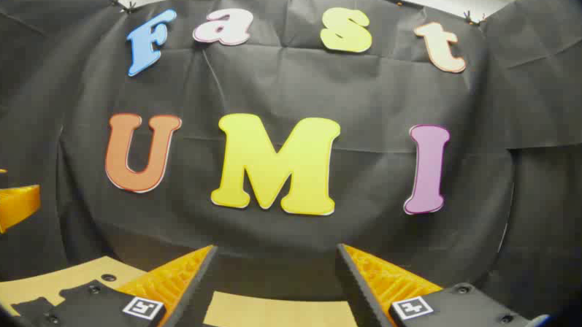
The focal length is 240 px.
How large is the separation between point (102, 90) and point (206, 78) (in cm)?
37.4

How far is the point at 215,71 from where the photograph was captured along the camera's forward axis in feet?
1.64

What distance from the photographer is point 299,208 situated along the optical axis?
49.1 centimetres

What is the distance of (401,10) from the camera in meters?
0.50

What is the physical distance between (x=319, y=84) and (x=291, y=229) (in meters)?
0.37

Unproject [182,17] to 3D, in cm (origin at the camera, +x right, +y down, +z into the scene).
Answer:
(-31.9, -49.1, 51.4)

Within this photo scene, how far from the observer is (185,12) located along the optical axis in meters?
0.51

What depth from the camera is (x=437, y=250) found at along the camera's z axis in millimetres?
511

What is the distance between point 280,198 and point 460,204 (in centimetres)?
48.4

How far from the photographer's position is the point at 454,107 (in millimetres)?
492

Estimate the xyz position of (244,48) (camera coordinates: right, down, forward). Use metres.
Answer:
(-0.109, -0.317, 0.500)

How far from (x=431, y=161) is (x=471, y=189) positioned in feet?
0.60

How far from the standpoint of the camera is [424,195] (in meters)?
0.49

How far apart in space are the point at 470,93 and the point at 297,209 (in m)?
0.59

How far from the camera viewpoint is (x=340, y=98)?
0.50 m

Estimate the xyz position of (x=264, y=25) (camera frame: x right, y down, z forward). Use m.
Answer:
(-0.064, -0.405, 0.510)

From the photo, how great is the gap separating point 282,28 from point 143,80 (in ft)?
1.33

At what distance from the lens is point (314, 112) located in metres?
0.50
